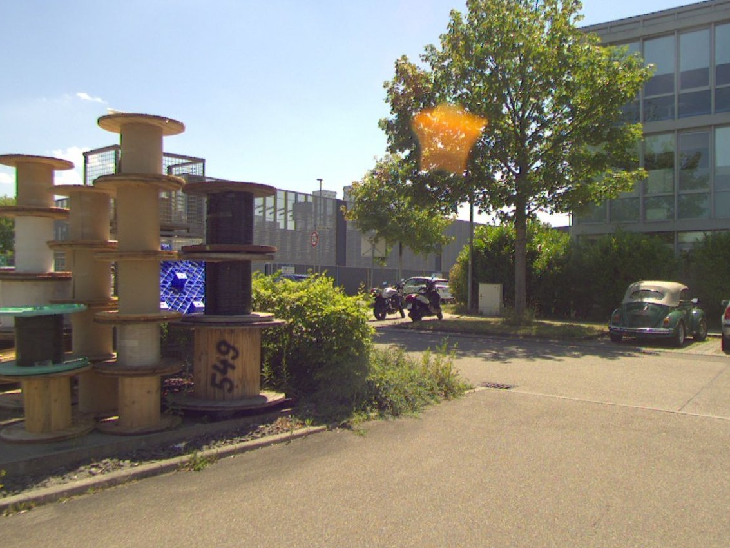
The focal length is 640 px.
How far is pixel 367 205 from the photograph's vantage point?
2984 centimetres

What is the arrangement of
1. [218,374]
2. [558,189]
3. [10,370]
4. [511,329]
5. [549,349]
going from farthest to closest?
1. [558,189]
2. [511,329]
3. [549,349]
4. [218,374]
5. [10,370]

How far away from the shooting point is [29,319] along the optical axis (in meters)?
5.54

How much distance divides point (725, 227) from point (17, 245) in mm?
19775

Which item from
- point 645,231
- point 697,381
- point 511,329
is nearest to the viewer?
point 697,381

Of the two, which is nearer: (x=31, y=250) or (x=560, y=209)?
(x=31, y=250)

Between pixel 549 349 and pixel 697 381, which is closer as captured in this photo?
pixel 697 381

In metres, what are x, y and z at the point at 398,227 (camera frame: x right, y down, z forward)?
(1.50, -1.98, 28.79)

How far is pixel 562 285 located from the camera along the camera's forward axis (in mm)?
21733

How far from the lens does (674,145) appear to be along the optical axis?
23.9 m

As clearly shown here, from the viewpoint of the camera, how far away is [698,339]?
15.8 m

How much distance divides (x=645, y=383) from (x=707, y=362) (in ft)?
11.2

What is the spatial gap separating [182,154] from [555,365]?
704 cm

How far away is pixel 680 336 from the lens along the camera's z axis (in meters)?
14.6

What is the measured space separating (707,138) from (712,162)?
1.71m

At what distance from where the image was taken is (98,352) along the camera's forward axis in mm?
6439

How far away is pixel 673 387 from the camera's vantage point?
29.7 ft

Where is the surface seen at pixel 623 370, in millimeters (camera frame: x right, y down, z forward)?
(4270, 1530, 10621)

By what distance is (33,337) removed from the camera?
18.2 ft

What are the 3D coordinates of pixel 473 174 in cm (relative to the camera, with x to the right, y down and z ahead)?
(336, -299, 1997)

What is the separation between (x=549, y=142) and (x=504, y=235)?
454 centimetres

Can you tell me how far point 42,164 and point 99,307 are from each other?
1789 millimetres

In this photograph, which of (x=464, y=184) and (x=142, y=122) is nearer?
(x=142, y=122)
